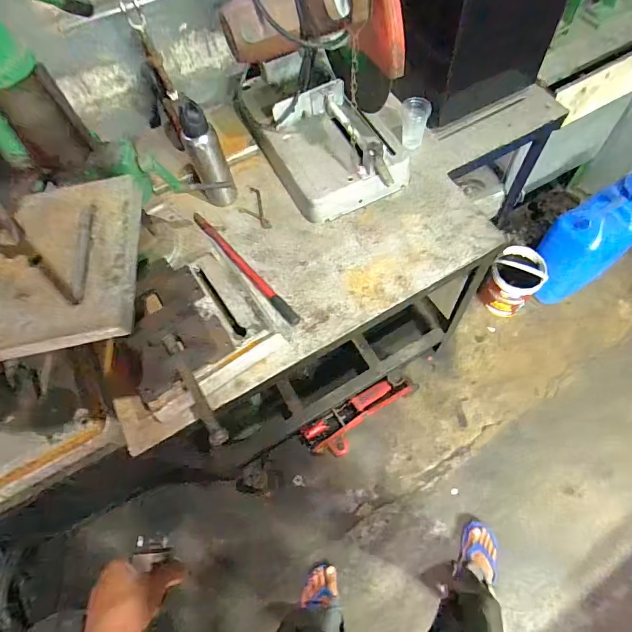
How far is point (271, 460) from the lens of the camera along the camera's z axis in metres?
1.398

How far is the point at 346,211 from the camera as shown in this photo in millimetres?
951

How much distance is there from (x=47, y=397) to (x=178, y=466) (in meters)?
0.526

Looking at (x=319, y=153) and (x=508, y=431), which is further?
(x=508, y=431)

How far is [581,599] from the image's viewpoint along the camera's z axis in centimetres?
114.4

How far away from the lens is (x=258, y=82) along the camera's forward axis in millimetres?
1083

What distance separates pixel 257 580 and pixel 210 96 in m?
1.464

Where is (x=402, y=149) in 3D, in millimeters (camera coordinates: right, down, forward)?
(213, -412, 1006)

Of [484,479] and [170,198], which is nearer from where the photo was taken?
[170,198]

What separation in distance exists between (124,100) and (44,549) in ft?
4.030

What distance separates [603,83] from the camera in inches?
45.28

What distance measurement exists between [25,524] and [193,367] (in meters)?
0.855

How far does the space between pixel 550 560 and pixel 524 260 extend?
38.03 inches

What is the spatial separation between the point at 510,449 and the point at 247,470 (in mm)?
908

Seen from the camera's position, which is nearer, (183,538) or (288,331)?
(288,331)

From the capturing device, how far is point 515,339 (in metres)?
1.573

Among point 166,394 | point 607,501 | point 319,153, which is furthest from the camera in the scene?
point 607,501

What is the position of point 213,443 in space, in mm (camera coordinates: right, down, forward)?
(-345, 431, 1397)

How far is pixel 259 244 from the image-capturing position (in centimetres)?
93.0

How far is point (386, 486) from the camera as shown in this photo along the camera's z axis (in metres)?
1.308

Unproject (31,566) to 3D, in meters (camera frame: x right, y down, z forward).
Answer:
(-0.766, 0.678, 1.130)

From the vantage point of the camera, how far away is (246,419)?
1.416 m

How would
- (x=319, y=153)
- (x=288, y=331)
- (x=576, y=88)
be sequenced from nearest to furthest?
(x=288, y=331), (x=319, y=153), (x=576, y=88)
